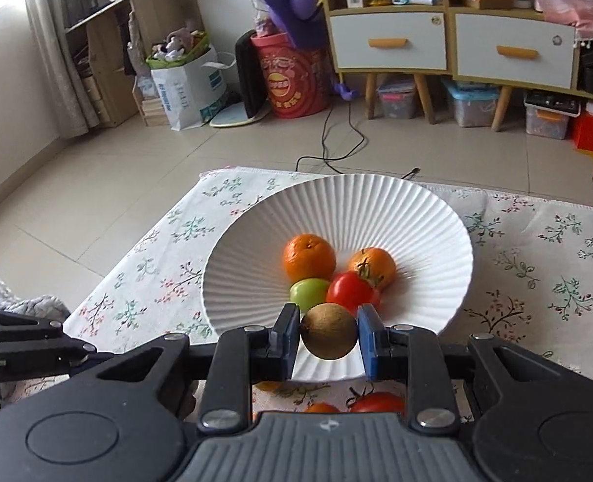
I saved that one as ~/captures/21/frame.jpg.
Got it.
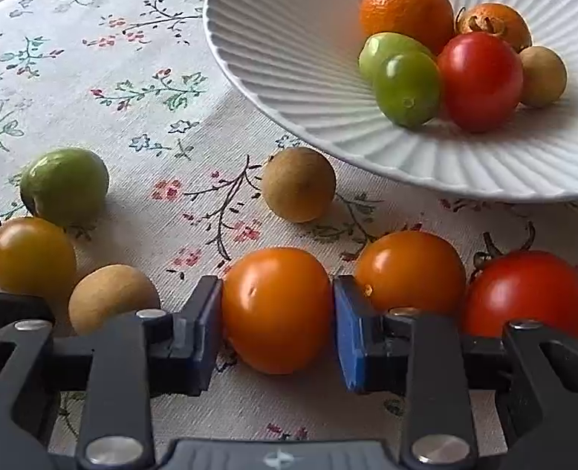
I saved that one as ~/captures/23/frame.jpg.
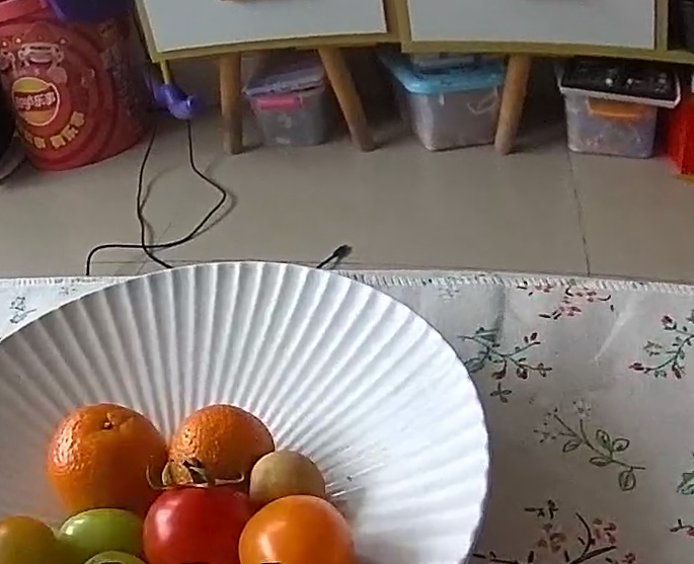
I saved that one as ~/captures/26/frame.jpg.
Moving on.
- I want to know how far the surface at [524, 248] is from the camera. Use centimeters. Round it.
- Somewhere near 96cm.
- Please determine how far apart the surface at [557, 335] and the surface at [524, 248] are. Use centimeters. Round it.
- It comes to 66cm.
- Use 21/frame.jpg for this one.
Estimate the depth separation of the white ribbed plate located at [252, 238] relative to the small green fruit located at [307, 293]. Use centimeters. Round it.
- Close to 6cm.
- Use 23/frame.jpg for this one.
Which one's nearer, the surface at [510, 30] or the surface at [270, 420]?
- The surface at [270, 420], by the look of it.
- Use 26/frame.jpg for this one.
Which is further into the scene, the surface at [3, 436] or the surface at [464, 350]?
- The surface at [464, 350] is farther.
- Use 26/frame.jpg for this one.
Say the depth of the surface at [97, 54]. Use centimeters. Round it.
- 122cm.
